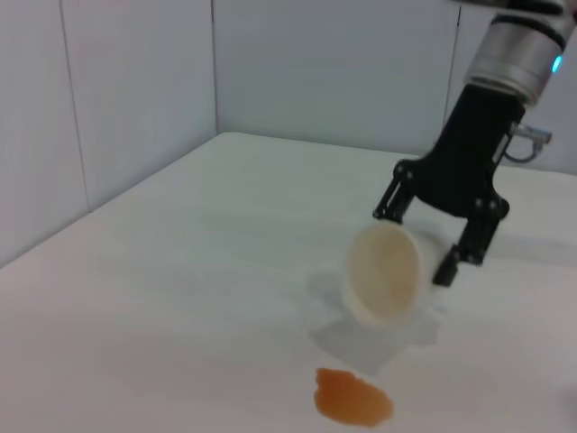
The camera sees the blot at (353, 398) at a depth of 15.4 in.
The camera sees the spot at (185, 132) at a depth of 33.0 in.
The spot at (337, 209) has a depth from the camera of 27.0 in.
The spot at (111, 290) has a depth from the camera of 19.6 in.
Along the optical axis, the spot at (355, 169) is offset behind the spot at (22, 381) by 17.1 in.
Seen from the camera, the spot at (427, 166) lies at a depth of 16.4 in.
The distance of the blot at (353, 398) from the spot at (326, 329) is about 3.1 in.
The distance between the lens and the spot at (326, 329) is 18.2 in.
